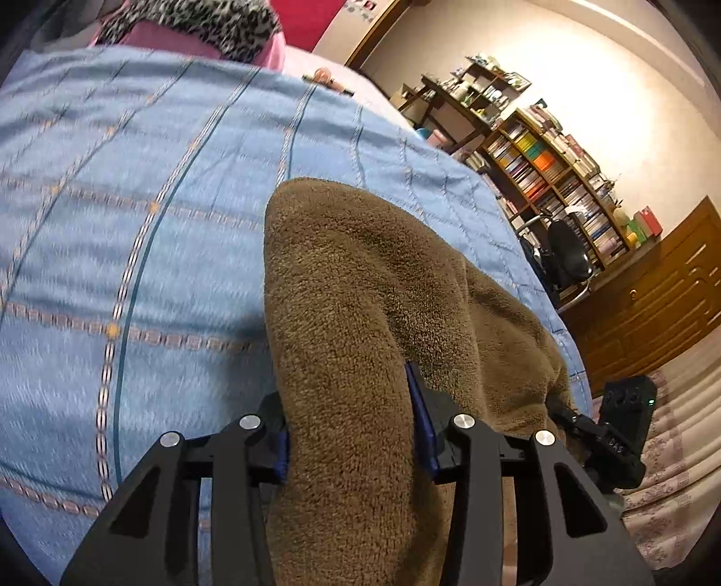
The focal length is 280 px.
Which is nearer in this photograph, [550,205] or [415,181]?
[415,181]

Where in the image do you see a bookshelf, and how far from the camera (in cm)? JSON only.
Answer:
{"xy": [554, 180], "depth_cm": 167.2}

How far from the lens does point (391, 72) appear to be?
3651 mm

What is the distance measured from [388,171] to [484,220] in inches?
13.00

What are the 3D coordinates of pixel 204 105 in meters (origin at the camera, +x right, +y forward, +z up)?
(-0.251, 0.321, 0.316)

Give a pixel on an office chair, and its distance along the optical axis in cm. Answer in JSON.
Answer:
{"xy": [568, 256], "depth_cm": 140.5}

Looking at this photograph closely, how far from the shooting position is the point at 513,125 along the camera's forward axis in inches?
78.99

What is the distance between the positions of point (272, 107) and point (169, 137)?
0.23 metres

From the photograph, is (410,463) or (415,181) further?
(415,181)

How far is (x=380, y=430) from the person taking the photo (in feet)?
0.28

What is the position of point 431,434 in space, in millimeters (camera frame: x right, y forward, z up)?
(23, 77, -43)

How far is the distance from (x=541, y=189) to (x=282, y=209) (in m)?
2.51

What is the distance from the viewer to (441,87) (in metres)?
2.42

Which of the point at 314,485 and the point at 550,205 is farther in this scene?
the point at 550,205

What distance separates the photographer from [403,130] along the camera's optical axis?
2.162ft

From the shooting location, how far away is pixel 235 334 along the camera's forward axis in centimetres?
20.1

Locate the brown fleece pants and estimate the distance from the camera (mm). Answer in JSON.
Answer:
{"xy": [360, 315], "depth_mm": 106}

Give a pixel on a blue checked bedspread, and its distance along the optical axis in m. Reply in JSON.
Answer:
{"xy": [135, 225], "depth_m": 0.188}

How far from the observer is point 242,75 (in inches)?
15.01

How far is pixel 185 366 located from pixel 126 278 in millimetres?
90

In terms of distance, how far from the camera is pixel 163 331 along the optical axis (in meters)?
0.17
